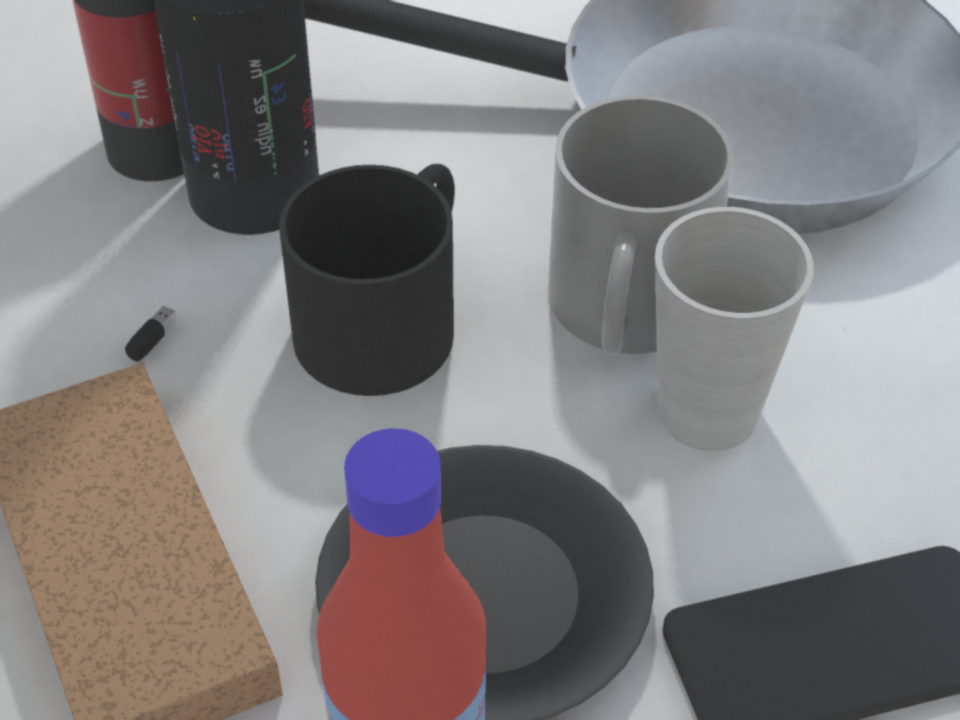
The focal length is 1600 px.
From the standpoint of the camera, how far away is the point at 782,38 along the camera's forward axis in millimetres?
1017

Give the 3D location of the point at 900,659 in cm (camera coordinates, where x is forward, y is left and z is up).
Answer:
(71.0, -18.6, -13.3)

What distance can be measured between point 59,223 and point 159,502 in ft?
0.775

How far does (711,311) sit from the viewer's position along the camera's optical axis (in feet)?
2.341

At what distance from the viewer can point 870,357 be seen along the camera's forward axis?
2.761ft

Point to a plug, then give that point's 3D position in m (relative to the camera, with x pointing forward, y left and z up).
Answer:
(150, 334), at (0.834, 0.171, 0.013)

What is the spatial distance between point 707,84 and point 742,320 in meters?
0.313

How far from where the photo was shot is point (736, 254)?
2.538 ft

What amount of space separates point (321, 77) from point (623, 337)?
298mm

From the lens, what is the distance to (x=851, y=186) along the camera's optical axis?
924mm

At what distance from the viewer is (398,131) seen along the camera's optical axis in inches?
37.82

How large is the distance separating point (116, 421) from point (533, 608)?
22.0 centimetres

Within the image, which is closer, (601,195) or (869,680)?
(869,680)

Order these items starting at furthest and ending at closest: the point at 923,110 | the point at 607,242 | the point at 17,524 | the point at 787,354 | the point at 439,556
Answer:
the point at 923,110 → the point at 787,354 → the point at 607,242 → the point at 17,524 → the point at 439,556

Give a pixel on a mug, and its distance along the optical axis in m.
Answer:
(371,242), 0.854 m

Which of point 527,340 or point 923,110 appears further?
point 923,110

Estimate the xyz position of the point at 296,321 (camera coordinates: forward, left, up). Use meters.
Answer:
(0.810, 0.093, 0.019)

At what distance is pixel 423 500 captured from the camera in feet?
1.620

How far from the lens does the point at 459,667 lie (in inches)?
21.73
